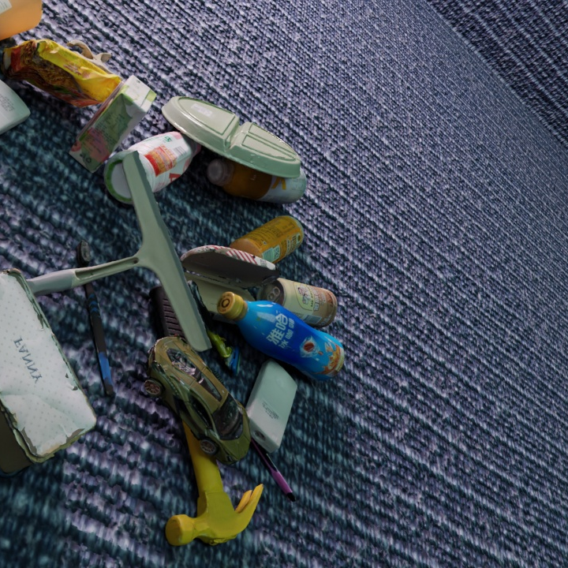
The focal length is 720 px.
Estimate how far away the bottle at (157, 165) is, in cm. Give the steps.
Endpoints: (106, 189), (199, 145)
Physical size ≈ 13.9 cm
Apparent size = √((199 - 106)² + (189 - 145)²) = 103 px
Distance from the camera = focal length × physical size / apparent size = 720 × 13.9 / 103 = 97.2 cm
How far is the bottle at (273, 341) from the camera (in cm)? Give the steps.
Endpoints: (219, 299), (341, 369)
Physical size ≈ 18.2 cm
Apparent size = √((341 - 219)² + (369 - 299)²) = 141 px
Distance from the camera = focal length × physical size / apparent size = 720 × 18.2 / 141 = 92.9 cm
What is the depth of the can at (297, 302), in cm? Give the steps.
Endpoints: (264, 282), (335, 317)
Physical size ≈ 11.2 cm
Apparent size = √((335 - 264)² + (317 - 282)²) = 79 px
Distance from the camera = focal length × physical size / apparent size = 720 × 11.2 / 79 = 102.1 cm
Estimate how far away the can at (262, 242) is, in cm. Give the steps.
Endpoints: (235, 249), (293, 217)
Physical size ≈ 9.6 cm
Apparent size = √((293 - 235)² + (249 - 217)²) = 66 px
Distance from the camera = focal length × physical size / apparent size = 720 × 9.6 / 66 = 104.7 cm
